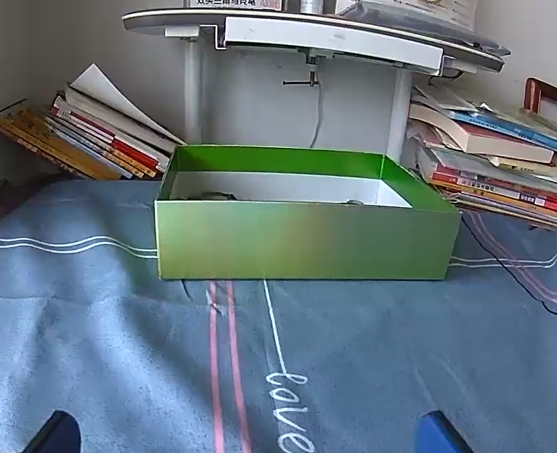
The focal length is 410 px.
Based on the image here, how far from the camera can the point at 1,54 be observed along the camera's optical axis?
49.9 cm

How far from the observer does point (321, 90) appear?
0.711 m

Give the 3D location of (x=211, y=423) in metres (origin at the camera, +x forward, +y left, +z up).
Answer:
(0.208, 0.037, -0.108)

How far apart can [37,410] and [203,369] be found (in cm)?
11.0

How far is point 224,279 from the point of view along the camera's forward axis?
0.352 meters

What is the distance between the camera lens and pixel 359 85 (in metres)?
0.711

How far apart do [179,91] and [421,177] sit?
0.439 m

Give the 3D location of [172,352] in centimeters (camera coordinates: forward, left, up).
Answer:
(25.8, 7.1, -8.3)

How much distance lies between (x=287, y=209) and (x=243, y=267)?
64mm

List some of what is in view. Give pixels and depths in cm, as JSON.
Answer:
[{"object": "white shelf", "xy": [313, 35], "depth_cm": 40.8}, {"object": "green box", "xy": [307, 246], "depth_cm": 35.0}, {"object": "blue striped cloth", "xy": [112, 381], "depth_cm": 22.9}]

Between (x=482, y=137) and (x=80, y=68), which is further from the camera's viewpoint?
(x=80, y=68)

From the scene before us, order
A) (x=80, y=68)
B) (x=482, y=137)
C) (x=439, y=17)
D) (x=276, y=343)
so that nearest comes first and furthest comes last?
(x=276, y=343) < (x=482, y=137) < (x=439, y=17) < (x=80, y=68)

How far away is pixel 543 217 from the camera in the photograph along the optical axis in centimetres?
57.0

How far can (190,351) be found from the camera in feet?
0.869

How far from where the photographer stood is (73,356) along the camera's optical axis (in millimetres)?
245

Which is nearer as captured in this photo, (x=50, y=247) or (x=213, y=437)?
(x=213, y=437)

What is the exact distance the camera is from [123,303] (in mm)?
297

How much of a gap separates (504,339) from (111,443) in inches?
12.27
